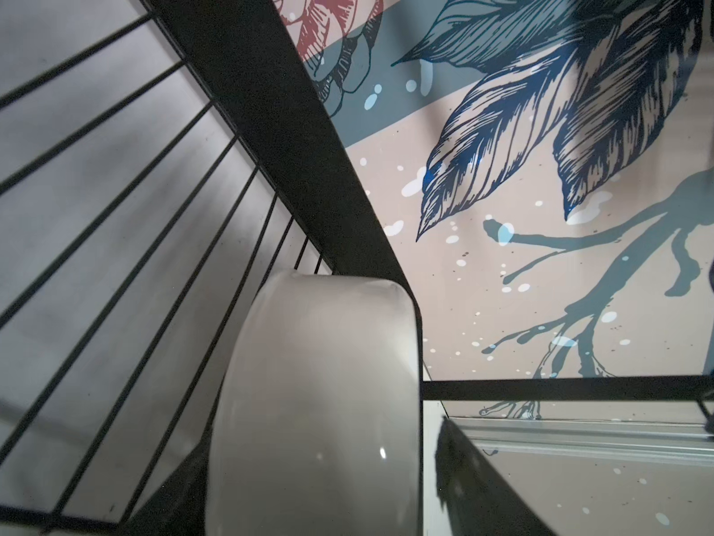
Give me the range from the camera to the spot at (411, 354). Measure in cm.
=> 8.6 centimetres
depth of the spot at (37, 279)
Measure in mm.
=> 79 millimetres
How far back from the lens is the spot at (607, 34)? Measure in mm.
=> 255 millimetres
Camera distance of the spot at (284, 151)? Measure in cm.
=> 16.4 centimetres
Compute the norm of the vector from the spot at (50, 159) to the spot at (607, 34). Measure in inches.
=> 14.6 inches
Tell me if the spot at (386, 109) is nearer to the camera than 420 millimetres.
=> Yes
